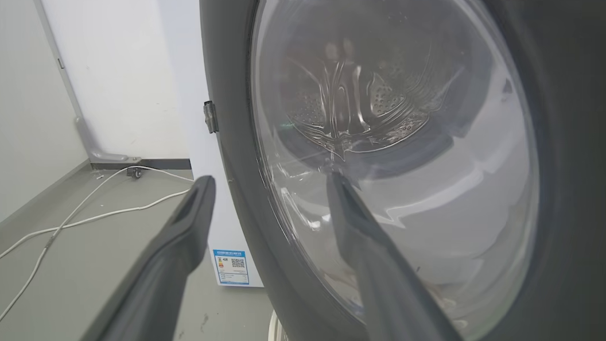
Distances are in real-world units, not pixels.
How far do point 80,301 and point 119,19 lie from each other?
33.91 inches

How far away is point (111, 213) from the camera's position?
0.92 m

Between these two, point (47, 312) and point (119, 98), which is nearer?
point (47, 312)

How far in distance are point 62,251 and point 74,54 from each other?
2.251 ft

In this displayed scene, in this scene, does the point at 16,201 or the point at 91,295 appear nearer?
the point at 91,295

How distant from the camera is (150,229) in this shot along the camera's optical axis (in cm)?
86.0

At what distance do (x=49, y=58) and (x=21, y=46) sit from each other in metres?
0.10

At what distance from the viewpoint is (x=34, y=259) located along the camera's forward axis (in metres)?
0.74

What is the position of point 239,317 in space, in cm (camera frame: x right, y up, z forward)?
(-14.0, -32.2, 61.1)

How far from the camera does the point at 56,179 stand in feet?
3.12

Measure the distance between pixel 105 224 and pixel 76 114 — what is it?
1.614 feet

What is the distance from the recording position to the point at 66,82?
3.165ft

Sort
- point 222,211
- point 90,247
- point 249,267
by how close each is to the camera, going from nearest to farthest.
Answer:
1. point 222,211
2. point 249,267
3. point 90,247

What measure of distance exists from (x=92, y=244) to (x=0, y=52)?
639 millimetres

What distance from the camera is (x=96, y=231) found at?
852 mm

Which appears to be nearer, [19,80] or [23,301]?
[23,301]

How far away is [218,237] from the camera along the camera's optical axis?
56.1cm

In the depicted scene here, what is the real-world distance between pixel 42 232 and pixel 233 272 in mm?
731

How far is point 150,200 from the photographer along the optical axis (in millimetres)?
989

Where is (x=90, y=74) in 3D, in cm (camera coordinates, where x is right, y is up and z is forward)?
(-78.7, 35.4, 96.2)

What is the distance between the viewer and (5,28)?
73.1 cm

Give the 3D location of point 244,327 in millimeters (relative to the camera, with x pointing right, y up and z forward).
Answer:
(-125, -333, 592)

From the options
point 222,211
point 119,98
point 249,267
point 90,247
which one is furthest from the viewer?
point 119,98
